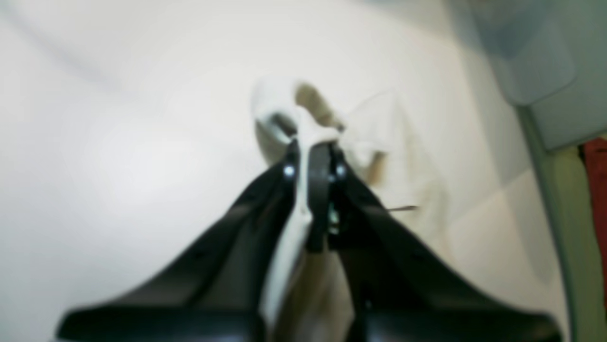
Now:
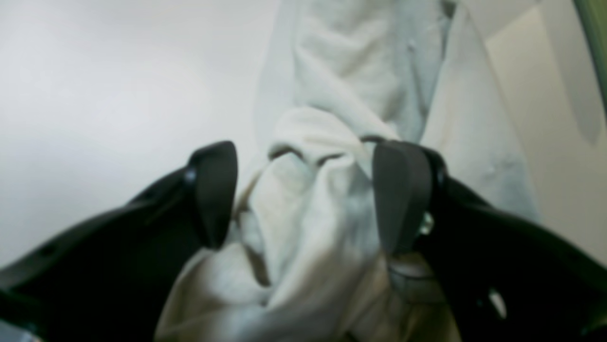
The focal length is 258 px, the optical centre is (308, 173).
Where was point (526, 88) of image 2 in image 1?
[504, 237]
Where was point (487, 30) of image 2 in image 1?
[478, 197]
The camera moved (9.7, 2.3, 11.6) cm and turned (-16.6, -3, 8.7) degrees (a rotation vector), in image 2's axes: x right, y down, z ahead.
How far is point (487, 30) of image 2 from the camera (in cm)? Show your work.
In image 1: (478, 197)
Lens distortion: small
Corrected for the turn = (478, 197) rotated by (16.6, 3, -8.7) degrees = (500, 92)
Disparity in y = 92 - 30 = 62 px
Pixels from centre = 92 - 173 = -81 px
Depth = (focal length · move down - pixels from centre · move ahead) / disparity = (258 · 2.3 - (-81) · 11.6) / 62 = (593.4 - (-939.6)) / 62 = 1533 / 62 = 24.7 cm
